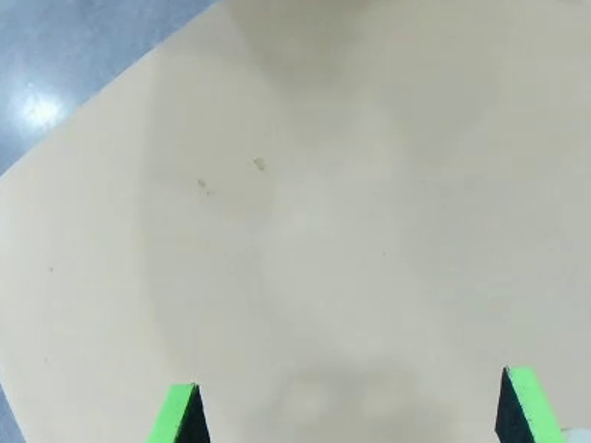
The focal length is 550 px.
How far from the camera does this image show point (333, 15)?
0.499 meters

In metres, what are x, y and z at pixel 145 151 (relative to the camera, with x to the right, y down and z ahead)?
(-0.147, -0.068, 0.522)

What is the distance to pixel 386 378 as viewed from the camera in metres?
0.422

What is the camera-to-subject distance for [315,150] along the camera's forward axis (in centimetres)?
47.6

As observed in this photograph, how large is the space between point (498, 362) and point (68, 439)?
407 millimetres

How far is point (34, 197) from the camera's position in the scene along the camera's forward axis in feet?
1.806

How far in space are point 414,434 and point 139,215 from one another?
12.49 inches

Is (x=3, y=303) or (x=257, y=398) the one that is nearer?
(x=257, y=398)

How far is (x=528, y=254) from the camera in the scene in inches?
16.20

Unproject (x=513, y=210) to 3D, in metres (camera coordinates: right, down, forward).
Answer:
(0.177, -0.008, 0.421)

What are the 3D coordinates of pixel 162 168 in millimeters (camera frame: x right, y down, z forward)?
(-128, -51, 513)

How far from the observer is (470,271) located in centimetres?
42.1

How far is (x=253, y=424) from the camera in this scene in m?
0.442

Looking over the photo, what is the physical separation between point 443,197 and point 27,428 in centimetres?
47.0

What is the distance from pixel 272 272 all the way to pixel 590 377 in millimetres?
278

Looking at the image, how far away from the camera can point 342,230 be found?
0.455 meters

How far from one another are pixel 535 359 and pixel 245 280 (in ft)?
0.822

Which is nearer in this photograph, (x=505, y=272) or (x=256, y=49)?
(x=505, y=272)

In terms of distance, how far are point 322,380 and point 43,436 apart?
30.1 cm

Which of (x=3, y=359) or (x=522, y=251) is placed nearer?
(x=522, y=251)

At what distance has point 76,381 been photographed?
0.493 metres
